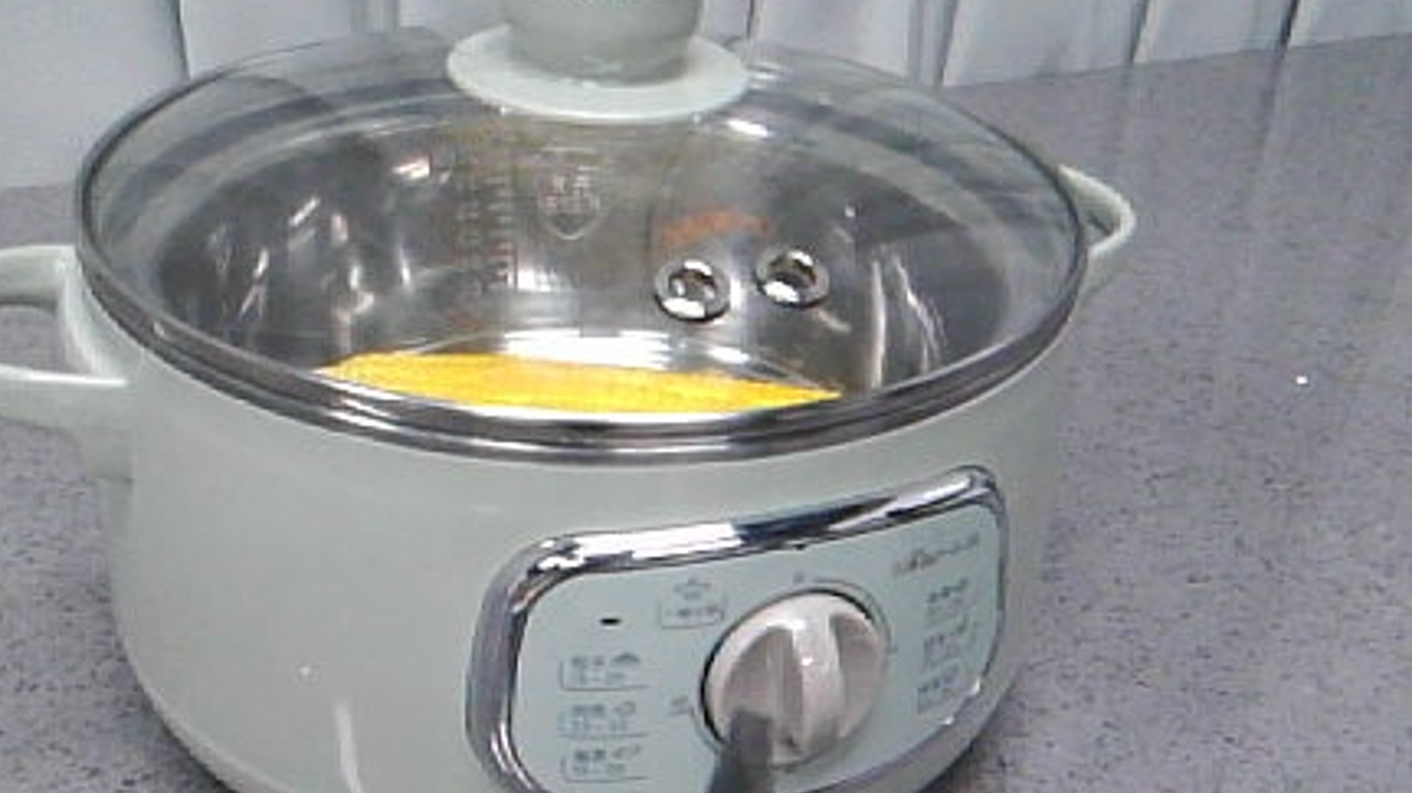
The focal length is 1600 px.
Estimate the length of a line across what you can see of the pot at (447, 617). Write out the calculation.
Real span ≈ 26.0 cm
Opposite edges: (152, 703), (996, 132)
Apparent span = sqrt((996 - 152)^2 + (703 - 132)^2) = 1019 px
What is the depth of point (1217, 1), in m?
0.97
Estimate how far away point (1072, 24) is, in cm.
93.0
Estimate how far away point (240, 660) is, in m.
0.34
